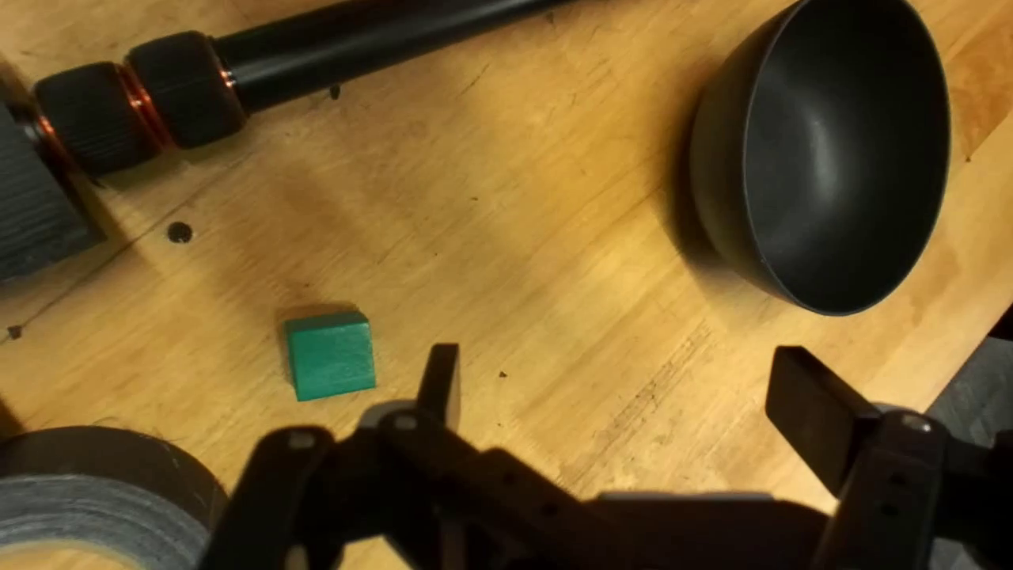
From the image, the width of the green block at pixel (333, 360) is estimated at 1.4 inches.
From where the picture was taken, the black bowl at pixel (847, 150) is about 14.3 inches away.
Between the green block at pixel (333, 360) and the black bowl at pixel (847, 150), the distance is 13.1 inches.
